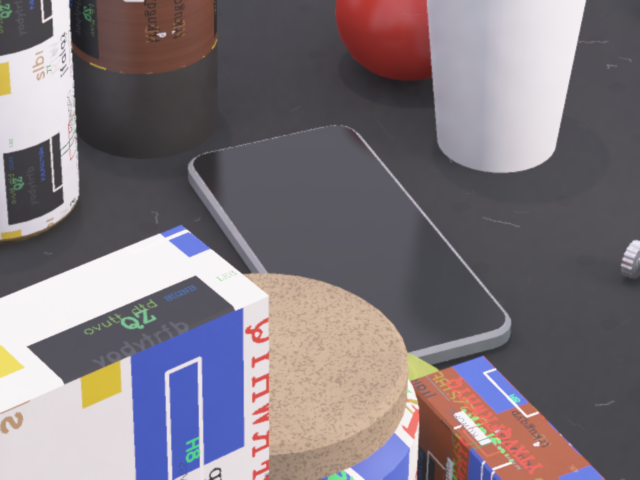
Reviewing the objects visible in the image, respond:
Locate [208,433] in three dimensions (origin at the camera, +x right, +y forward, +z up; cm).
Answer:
(-2.7, 57.8, -4.7)

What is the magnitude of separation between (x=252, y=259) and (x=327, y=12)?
20.4 cm

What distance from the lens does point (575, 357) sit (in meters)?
0.859

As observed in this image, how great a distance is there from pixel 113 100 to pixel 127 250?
0.375m

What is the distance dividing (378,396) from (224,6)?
1.453 ft

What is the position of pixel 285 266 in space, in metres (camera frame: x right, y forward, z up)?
(-0.013, 0.889, -0.010)

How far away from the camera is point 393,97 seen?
3.297ft

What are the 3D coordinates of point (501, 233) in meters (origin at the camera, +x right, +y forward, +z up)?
(0.071, 0.923, 0.003)

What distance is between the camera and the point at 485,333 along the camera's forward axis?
85.7 cm

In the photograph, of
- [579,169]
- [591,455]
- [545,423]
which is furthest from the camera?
[579,169]

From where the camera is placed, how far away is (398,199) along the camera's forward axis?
0.927m

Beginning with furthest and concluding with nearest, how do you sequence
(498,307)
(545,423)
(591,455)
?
(498,307), (591,455), (545,423)

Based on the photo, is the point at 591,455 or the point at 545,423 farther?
the point at 591,455

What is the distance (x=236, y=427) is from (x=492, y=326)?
0.289 meters

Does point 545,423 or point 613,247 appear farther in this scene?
point 613,247

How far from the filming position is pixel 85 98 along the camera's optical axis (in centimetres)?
95.9

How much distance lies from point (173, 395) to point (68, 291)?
3.5cm

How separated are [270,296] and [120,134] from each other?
28.1cm

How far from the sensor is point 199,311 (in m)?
0.561

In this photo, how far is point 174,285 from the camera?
57.0 centimetres

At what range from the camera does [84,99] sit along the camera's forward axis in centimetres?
96.0

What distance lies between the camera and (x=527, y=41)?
36.08 inches
